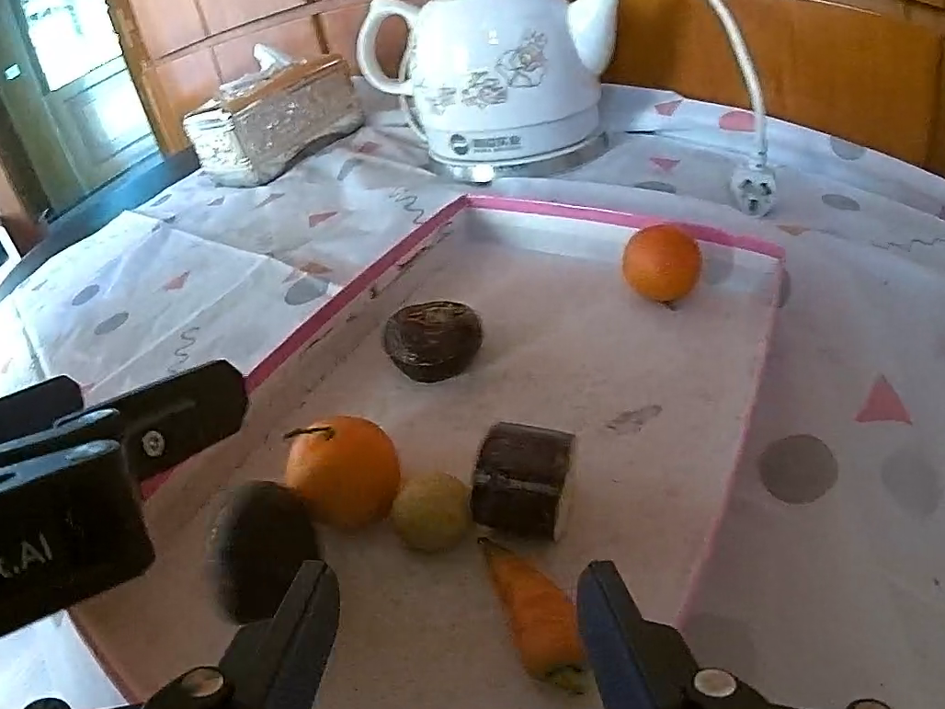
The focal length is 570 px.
- What horizontal direction, left or right, takes the white kettle to the round red-orange fruit at pixel (660, 258) in this picture?
A: right B: left
- A
- From the viewpoint of the camera, is the dark round fruit at pixel (430, 341) to the right or left of the round red-orange fruit at pixel (660, 258)?
A: right B: left
- B
- Does the dark round fruit at pixel (430, 341) span more than 3 cm in width?
A: No B: Yes
- B
